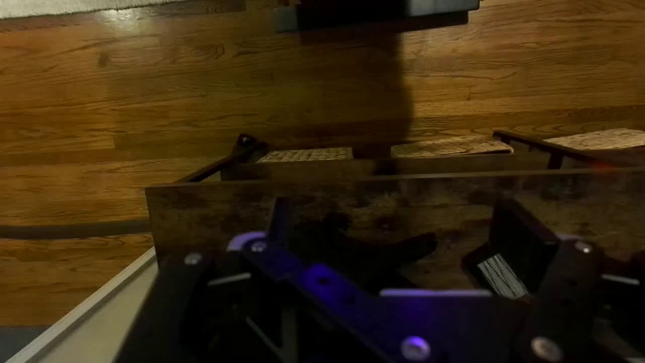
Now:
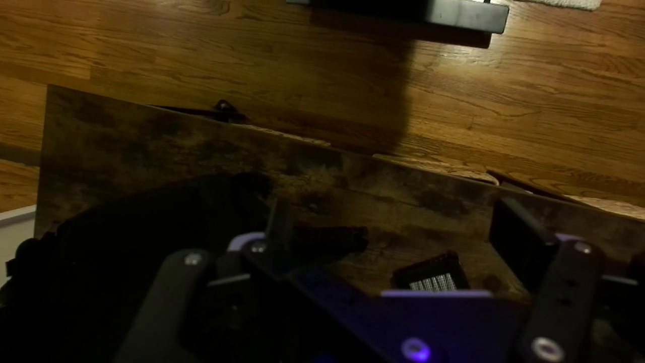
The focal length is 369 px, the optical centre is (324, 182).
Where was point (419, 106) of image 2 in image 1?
[419, 91]
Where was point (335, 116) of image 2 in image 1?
[346, 121]
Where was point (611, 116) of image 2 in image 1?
[592, 53]
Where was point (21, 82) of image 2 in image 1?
[53, 167]
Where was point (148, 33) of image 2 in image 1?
[156, 92]
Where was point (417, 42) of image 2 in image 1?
[402, 35]
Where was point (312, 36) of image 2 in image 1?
[306, 55]
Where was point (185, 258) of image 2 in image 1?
on the gripper
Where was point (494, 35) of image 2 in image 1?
[470, 10]
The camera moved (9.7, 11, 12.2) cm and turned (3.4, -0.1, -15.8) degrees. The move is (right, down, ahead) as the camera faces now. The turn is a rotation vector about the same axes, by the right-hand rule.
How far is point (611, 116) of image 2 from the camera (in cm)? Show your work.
Match in image 1: (592, 53)
Lens distortion: small
With the camera's turn undone = (592, 53) rotated by (-3.4, 0.1, 15.8) degrees = (611, 153)
Disparity in y = 153 - 116 = 37 px
Pixels from centre = 153 - 182 = -29 px
Depth = (focal length * move down - pixels from centre * move ahead) / disparity = (369 * 11 - (-29) * 12.2) / 37 = (4059 - (-353.8)) / 37 = 4412.8 / 37 = 119.3 cm
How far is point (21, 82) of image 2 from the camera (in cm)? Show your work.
Match in image 1: (53, 167)
Lens distortion: small
With the camera's turn undone = (53, 167) rotated by (-3.4, 0.1, 15.8) degrees = (67, 116)
Disparity in x = 67 - 21 = 46 px
Pixels from centre = 67 - 324 = -257 px
Depth = (focal length * move right - pixels from centre * move ahead) / disparity = (369 * 9.7 - (-257) * 12.2) / 46 = (3579.3 - (-3135.4)) / 46 = 6714.7 / 46 = 146.0 cm
